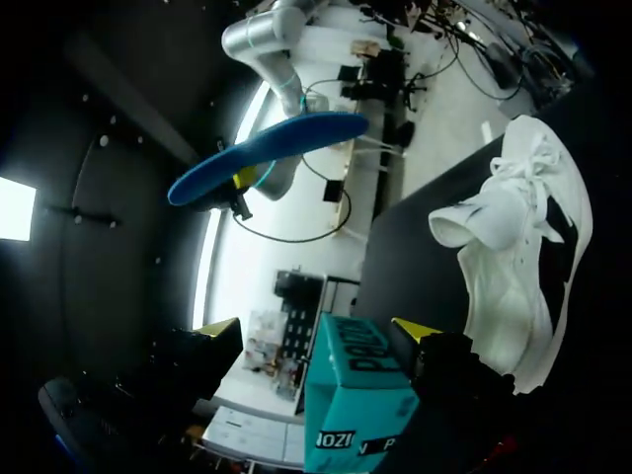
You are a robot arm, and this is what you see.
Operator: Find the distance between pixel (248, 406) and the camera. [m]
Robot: 2.41 m
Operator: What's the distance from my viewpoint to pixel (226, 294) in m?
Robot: 3.10 m
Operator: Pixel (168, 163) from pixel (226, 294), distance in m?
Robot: 2.25 m
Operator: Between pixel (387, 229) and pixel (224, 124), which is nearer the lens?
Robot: pixel (387, 229)
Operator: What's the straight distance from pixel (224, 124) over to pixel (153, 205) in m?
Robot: 1.88 m
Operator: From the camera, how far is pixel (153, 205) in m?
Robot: 2.22 m
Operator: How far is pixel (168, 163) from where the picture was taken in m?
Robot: 2.28 m
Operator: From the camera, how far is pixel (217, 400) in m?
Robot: 2.38 m
